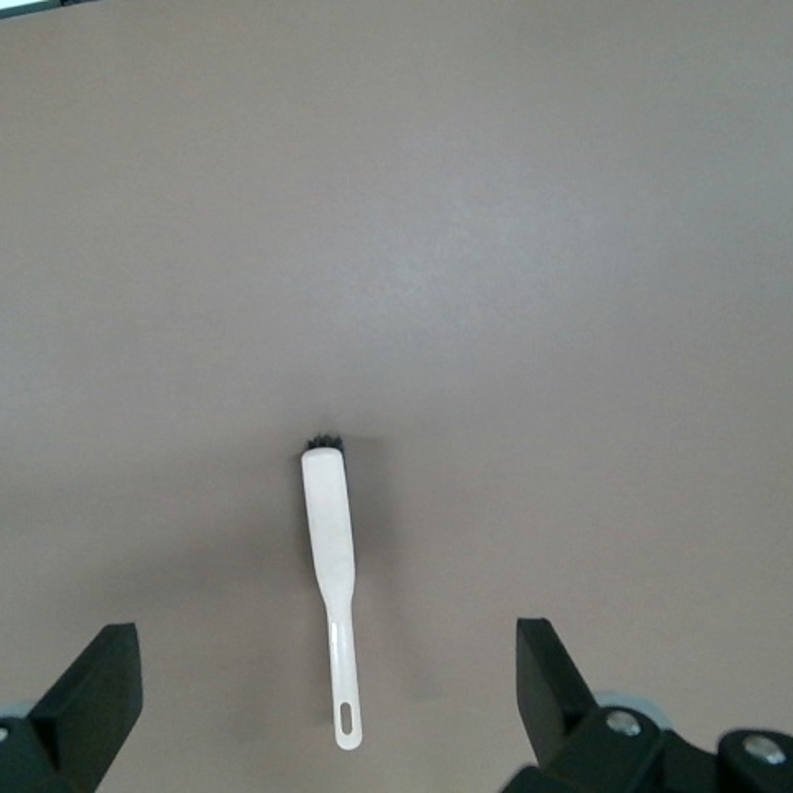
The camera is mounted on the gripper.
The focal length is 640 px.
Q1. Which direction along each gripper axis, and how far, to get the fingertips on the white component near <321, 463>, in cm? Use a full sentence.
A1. The hand-frame displacement from the fingertips to the white component near <321, 463> is 3.1 cm to the left, 4.9 cm down and 42.6 cm forward.

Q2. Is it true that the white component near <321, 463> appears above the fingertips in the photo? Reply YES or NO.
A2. YES.

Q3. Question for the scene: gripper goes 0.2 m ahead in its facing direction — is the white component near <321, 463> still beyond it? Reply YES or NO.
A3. YES

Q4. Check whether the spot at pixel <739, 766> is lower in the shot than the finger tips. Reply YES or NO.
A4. YES.

